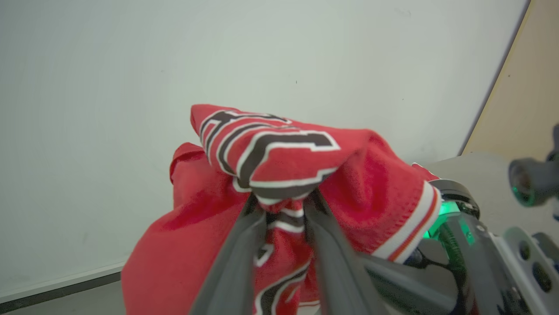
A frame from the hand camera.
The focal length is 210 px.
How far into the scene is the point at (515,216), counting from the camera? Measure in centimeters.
49.5 cm
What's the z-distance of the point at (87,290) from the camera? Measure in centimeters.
60.8 cm
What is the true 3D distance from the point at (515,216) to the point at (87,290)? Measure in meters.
1.192 m
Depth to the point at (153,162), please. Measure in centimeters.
55.5 cm
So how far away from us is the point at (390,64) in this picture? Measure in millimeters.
794 mm
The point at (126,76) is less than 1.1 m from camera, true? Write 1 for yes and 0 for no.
1
